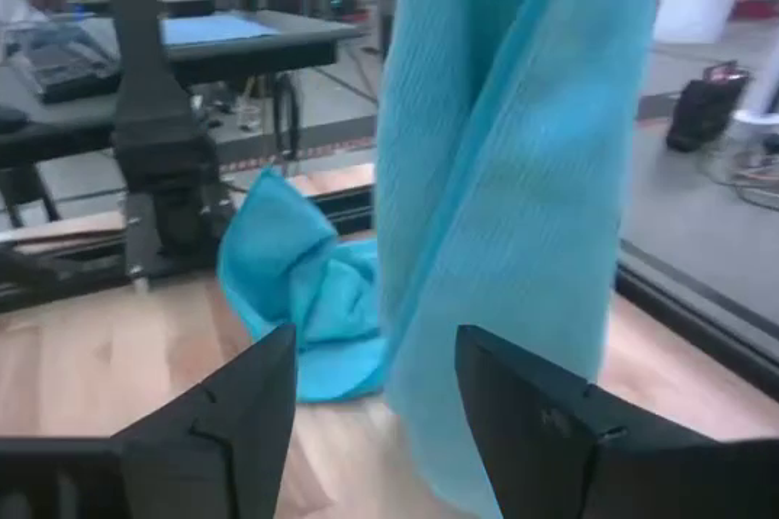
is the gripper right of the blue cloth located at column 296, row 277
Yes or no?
yes
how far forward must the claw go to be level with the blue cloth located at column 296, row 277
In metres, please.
about 0.268 m
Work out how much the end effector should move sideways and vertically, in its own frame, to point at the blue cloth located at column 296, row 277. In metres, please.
0.041 m to the left, then 0.096 m down
